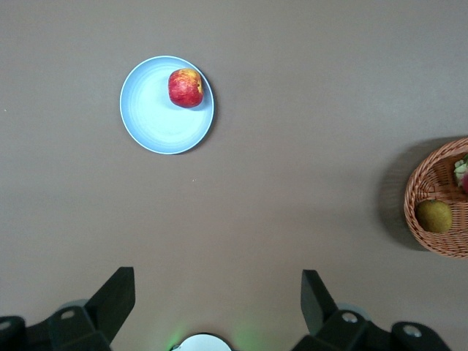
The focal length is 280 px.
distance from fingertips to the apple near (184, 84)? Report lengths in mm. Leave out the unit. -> 449
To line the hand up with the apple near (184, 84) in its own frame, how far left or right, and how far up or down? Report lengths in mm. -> left by 88 and up by 207
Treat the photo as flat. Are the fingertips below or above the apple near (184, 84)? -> below
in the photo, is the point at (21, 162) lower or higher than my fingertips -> higher
